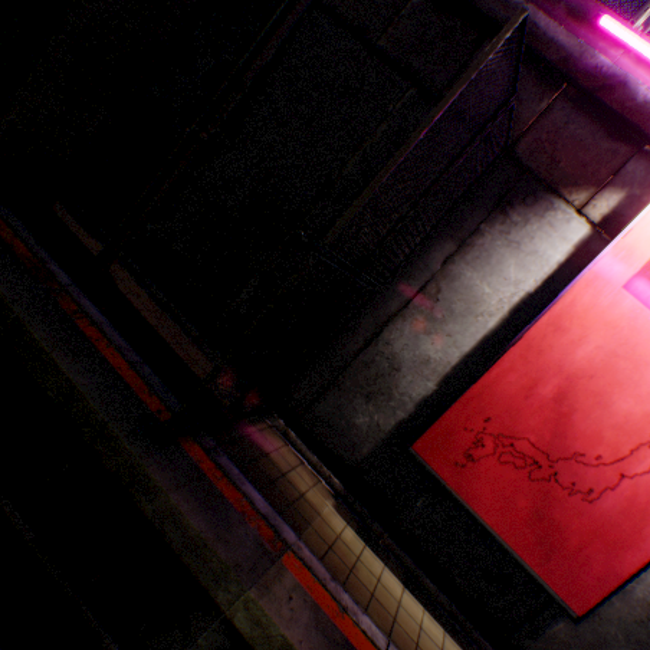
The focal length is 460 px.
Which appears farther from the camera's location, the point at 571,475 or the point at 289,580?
the point at 571,475

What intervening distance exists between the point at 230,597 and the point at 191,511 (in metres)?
0.82

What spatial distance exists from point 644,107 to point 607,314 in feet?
8.31

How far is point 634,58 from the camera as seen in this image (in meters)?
5.92

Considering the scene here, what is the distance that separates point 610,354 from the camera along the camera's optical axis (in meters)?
4.90

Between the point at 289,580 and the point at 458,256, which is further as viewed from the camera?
the point at 458,256

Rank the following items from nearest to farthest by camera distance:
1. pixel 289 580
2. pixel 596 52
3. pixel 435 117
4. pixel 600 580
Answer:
1. pixel 435 117
2. pixel 289 580
3. pixel 600 580
4. pixel 596 52

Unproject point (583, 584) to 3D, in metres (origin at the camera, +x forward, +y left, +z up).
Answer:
(4.82, -2.89, -2.91)

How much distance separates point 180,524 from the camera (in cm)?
408

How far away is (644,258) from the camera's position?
486 cm

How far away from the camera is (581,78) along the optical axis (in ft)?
18.4

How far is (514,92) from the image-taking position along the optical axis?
4675mm

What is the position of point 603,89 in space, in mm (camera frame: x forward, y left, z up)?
(5534, -3324, 2786)

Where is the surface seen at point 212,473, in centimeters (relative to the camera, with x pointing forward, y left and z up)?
(479, 118, -157)

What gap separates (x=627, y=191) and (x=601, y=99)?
3.71ft

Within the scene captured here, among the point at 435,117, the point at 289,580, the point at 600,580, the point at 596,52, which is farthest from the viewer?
the point at 596,52

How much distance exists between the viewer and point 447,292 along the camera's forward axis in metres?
6.17

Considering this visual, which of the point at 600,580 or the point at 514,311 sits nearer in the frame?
the point at 600,580

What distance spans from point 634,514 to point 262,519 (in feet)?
13.2

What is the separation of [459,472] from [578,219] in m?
3.47

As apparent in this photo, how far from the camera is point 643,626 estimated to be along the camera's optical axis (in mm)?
5152

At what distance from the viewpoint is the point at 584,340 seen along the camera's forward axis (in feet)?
16.4

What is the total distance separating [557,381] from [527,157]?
290 cm
